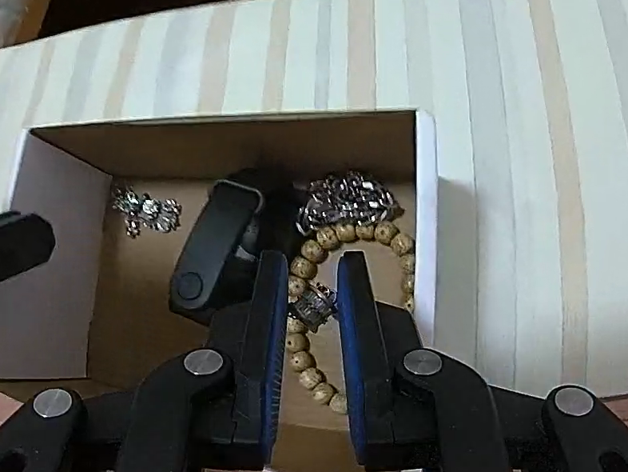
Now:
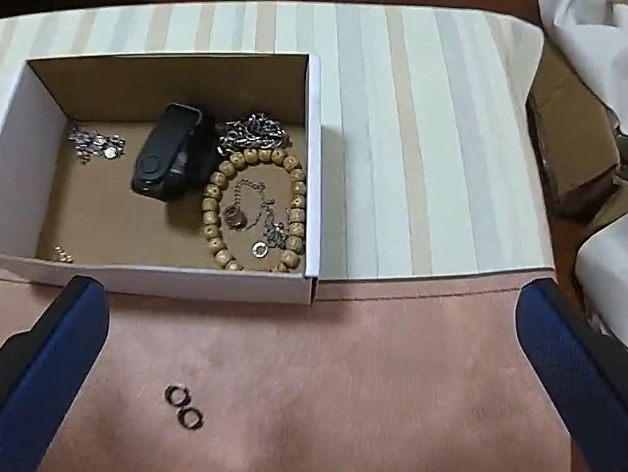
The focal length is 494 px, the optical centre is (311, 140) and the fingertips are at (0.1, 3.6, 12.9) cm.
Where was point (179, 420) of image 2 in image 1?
out of view
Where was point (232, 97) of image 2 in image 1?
[315, 155]
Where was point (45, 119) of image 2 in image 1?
[82, 185]
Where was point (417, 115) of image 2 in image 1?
[578, 151]
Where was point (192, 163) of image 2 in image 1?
[266, 240]
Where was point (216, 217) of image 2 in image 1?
[299, 321]
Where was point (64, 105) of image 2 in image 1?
[103, 165]
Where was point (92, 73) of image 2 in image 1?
[127, 136]
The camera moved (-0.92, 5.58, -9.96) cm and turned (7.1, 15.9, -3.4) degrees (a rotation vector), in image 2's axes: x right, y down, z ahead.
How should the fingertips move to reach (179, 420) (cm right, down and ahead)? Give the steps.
Match in image 1: out of view, so can't triangulate
Depth ≈ 22.8 cm
Right of the camera ≈ -7.1 cm
Down from the camera ≈ 15.1 cm
Offset = (right, down, depth) - fingertips = (-7.1, 15.1, 22.8) - (0.1, 3.6, 12.9) = (-7.2, 11.5, 9.9) cm
Between the fingers? no
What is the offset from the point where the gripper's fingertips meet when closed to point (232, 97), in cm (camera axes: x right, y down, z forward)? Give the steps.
Match in image 1: (315, 155)
Lens distortion: small
Without the rotation = (315, 155) rotated by (-7.1, -15.9, 3.4) degrees = (171, 215)
Shift in y = 215 - 97 = 118 px
Pixels from centre = 215 - 140 = 75 px
Depth = (focal length · move down - pixels from centre · move ahead) / shift = (494 · 5.58 - 75 · (-9.96)) / 118 = (2756.52 - (-747)) / 118 = 3503.52 / 118 = 29.7 cm
Right of the camera = (x - centre x) · depth / focal length = (232 - 311) · 29.7 / 494 = -4.7 cm
Down from the camera = (y - centre y) · depth / focal length = (97 - 140) · 29.7 / 494 = -2.6 cm
Offset = (right, down, depth) - fingertips = (-4.7, -2.6, 29.7) - (0.1, 3.6, 12.9) = (-4.8, -6.2, 16.8) cm
Between the fingers? no
